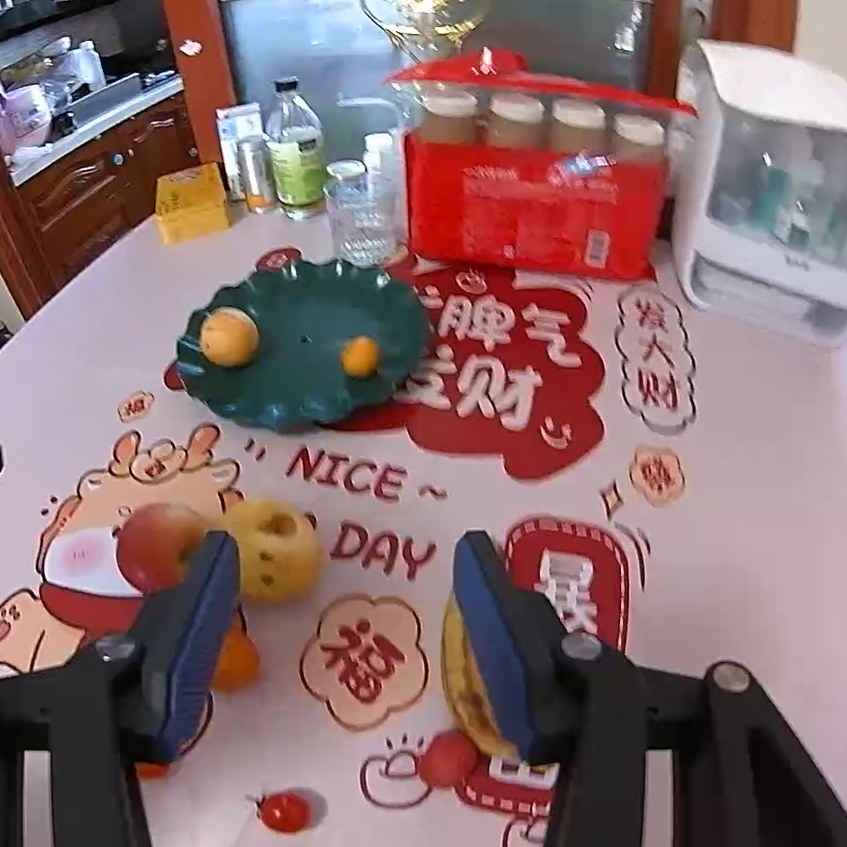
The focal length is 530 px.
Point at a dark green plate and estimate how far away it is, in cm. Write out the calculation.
Pixel: (307, 310)
Endpoints: (182, 380), (424, 309)
Span in pixels = √((424 - 182)² + (380 - 309)²) = 252 px
Actual span ≈ 23.6 cm
Depth = focal length · actual span / span in pixels = 530 · 23.6 / 252 = 49.6 cm
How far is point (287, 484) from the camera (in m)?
0.407
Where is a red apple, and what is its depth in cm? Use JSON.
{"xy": [157, 542], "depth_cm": 31.3}
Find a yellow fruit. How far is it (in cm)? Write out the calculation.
Pixel: (229, 337)
Endpoints: (199, 338), (258, 338)
Span in pixels = 258 - 199 = 59 px
Actual span ≈ 5.5 cm
Depth = focal length · actual span / span in pixels = 530 · 5.5 / 59 = 49.4 cm
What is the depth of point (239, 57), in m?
0.676
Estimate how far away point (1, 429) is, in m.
0.485
